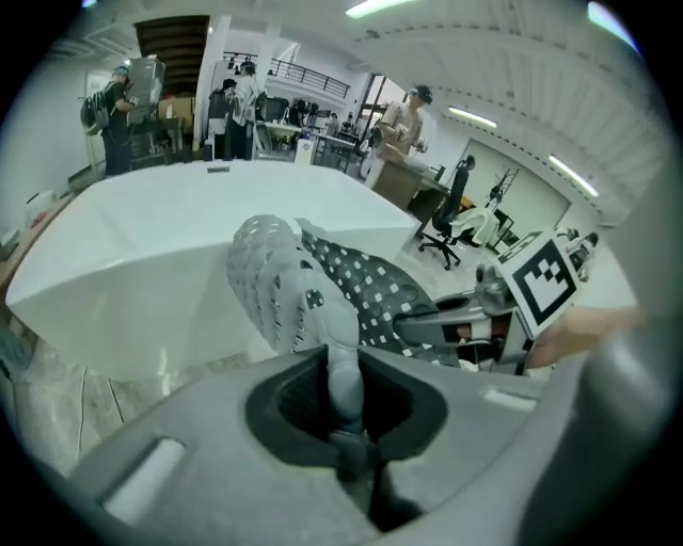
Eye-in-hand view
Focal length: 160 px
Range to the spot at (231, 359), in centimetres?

Maybe 54.4 cm.

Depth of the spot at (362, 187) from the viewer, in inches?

Looks like 33.5 in.

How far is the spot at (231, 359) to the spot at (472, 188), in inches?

~265.0 in

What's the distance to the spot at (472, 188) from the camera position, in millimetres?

The spot at (472, 188) sits about 4148 mm away.

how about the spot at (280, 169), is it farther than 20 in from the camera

Yep.

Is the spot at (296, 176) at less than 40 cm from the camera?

Nope.

